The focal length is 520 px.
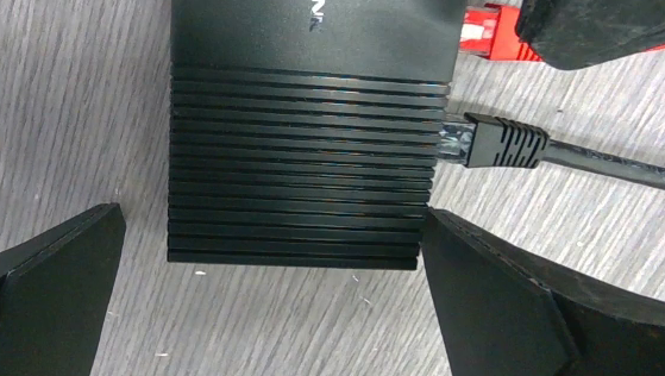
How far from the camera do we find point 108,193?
145mm

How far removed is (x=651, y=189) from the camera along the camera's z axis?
0.579ft

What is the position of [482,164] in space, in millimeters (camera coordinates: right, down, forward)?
(39, -6, 141)

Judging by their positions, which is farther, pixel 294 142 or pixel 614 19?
pixel 294 142

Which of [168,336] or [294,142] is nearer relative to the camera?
[294,142]

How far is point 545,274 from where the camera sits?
0.317 feet

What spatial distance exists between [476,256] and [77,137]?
0.108 metres

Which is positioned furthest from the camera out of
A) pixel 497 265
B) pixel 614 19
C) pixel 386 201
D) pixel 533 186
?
pixel 533 186

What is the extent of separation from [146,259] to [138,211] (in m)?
0.017

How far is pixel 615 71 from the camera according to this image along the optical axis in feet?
0.514

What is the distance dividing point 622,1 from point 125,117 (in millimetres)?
116

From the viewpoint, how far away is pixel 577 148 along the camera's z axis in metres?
0.150

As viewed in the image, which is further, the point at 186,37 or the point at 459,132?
the point at 459,132

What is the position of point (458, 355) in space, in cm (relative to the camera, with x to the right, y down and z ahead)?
(2.9, 3.8, 12.5)

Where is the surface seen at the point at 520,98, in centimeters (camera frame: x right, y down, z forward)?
(5.5, -2.7, 15.5)

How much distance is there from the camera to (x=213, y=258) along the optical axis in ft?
0.418

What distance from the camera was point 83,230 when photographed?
0.380ft

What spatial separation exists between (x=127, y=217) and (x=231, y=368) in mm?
66

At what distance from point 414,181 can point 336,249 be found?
26 millimetres

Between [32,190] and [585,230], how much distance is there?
0.174 meters

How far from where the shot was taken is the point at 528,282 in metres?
0.092

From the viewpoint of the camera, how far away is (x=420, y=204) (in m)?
0.133

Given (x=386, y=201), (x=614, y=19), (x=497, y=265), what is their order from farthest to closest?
(x=386, y=201)
(x=497, y=265)
(x=614, y=19)
